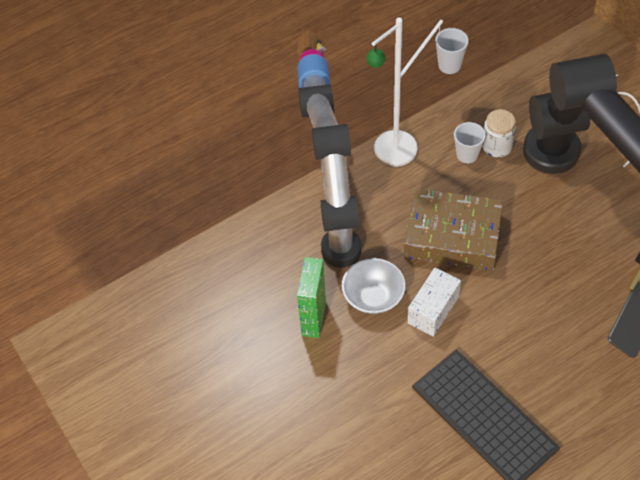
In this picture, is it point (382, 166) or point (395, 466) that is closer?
point (395, 466)

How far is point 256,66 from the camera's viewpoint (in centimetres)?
383.0

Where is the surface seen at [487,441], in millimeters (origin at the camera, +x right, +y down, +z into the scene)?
(342, 411, 2305)

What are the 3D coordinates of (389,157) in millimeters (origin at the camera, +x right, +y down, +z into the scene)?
(167, -198, 2712)

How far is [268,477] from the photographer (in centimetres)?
229.7

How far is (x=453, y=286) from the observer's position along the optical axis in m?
2.441

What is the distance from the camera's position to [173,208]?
11.551ft

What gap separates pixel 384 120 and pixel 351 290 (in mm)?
1279

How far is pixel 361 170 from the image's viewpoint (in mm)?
2712

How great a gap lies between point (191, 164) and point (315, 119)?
1194mm

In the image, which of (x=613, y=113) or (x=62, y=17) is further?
(x=62, y=17)

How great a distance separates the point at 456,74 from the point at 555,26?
1.337ft

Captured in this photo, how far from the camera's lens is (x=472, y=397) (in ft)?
7.733

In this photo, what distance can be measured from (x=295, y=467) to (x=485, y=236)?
668 millimetres

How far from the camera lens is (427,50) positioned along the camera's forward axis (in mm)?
3839

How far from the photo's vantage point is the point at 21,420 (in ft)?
10.320

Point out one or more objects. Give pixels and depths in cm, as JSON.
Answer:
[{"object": "box", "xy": [434, 301], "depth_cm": 242.3}]

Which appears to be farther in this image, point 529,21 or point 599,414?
point 529,21
